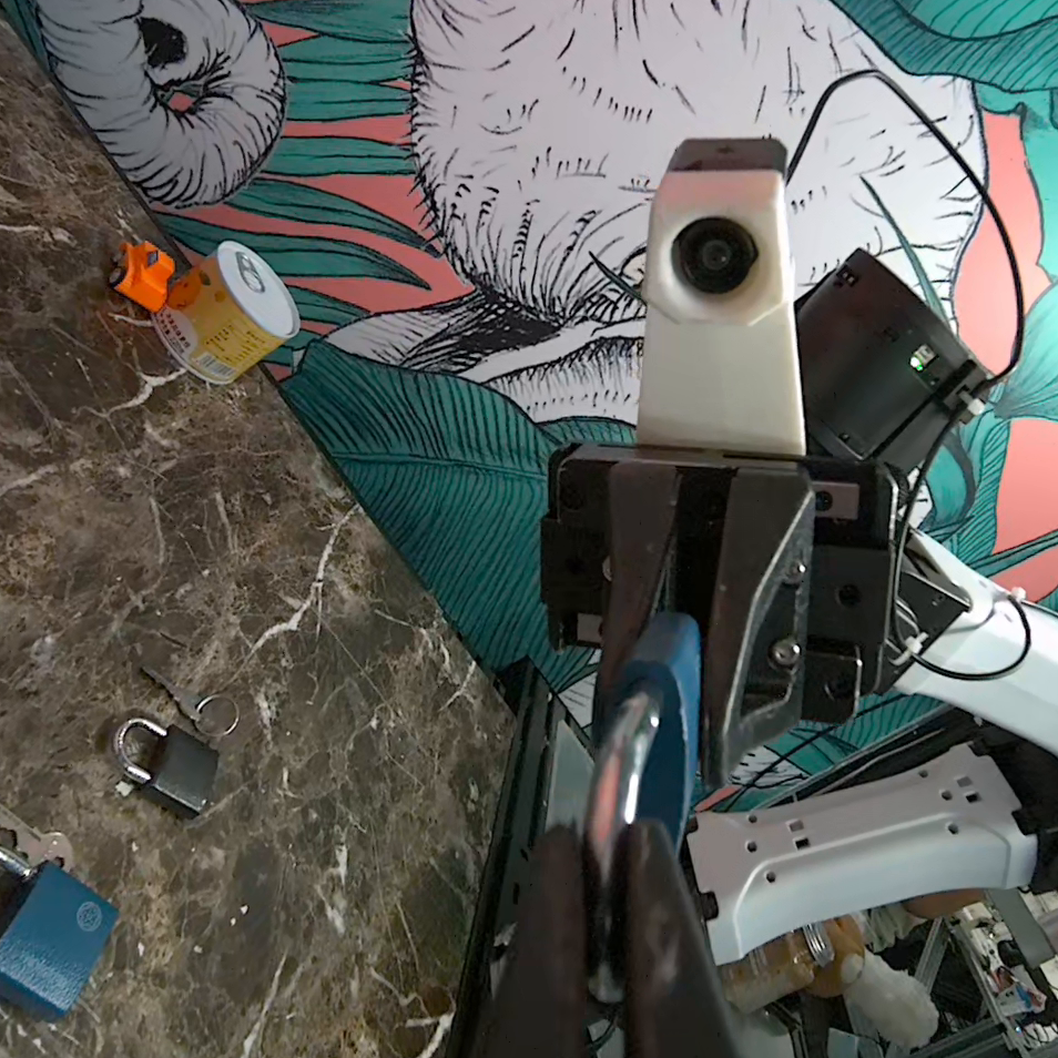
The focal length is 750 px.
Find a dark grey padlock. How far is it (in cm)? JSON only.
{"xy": [176, 781], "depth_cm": 34.6}
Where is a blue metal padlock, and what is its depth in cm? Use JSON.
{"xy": [37, 966], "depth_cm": 26.0}
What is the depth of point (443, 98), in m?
0.632
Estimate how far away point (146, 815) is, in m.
0.336
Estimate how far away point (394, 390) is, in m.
0.700
